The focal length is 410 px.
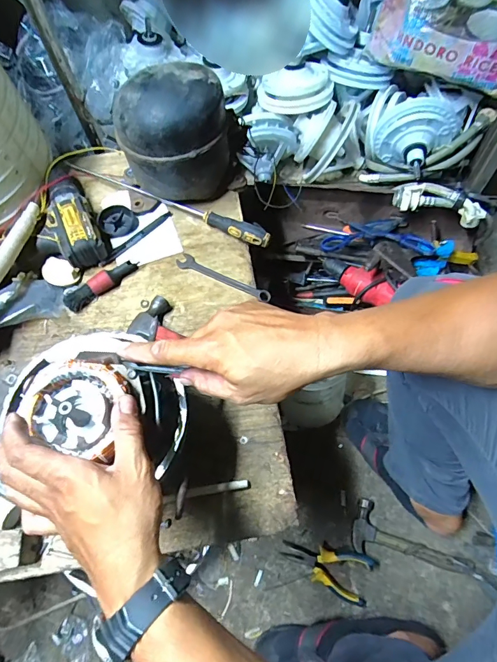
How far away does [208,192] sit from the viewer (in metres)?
0.64

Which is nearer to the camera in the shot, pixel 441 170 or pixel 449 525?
pixel 449 525

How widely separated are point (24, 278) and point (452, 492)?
2.365 feet

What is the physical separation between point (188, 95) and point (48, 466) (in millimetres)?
466

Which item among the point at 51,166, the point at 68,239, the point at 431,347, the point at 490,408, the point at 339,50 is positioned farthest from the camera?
the point at 339,50

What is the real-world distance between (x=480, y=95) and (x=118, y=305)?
750mm

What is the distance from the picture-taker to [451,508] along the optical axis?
0.65 meters

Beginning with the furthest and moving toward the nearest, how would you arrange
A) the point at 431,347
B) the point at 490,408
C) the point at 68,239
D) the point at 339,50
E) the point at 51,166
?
the point at 339,50 > the point at 51,166 > the point at 68,239 > the point at 490,408 > the point at 431,347

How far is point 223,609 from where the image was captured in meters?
0.70

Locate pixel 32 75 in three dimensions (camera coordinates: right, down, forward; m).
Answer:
(-0.440, -0.521, 0.830)

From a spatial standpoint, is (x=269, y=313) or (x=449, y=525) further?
(x=449, y=525)

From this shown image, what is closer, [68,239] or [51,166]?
[68,239]

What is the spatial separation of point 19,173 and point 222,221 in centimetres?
31.6

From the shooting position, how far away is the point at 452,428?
0.46 m

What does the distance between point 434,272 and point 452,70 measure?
342 mm

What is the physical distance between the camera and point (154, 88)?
530 mm

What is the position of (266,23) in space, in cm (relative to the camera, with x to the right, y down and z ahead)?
(3.5, -59.1, 78.2)

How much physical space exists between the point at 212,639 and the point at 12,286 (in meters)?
0.52

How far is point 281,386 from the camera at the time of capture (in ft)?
1.02

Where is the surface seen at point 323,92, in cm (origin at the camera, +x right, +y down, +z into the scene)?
(14.2, -45.4, 77.6)

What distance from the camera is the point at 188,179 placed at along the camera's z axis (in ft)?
1.99

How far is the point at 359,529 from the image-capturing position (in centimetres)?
72.4

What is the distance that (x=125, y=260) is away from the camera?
2.054ft
